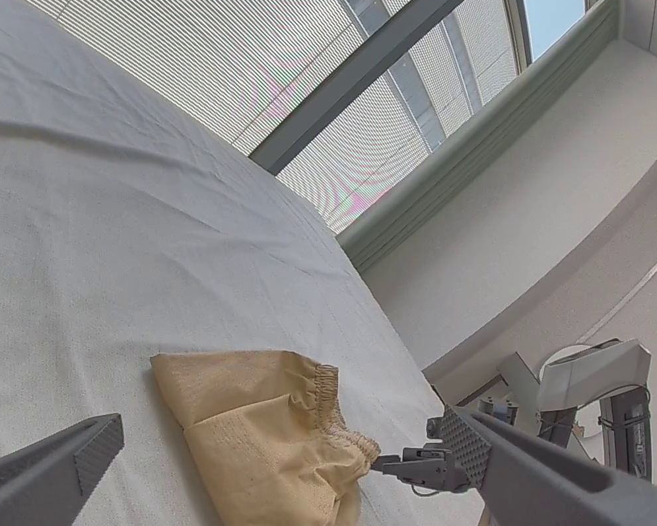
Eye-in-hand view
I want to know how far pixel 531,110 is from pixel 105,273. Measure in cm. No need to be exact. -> 253 centimetres.
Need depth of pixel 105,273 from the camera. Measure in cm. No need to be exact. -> 33 centimetres.
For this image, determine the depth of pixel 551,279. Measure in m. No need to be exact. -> 2.07 metres.
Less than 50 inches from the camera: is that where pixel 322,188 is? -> No.
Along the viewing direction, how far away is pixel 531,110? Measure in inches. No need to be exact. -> 79 inches.
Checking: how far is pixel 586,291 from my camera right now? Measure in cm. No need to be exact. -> 230 centimetres.
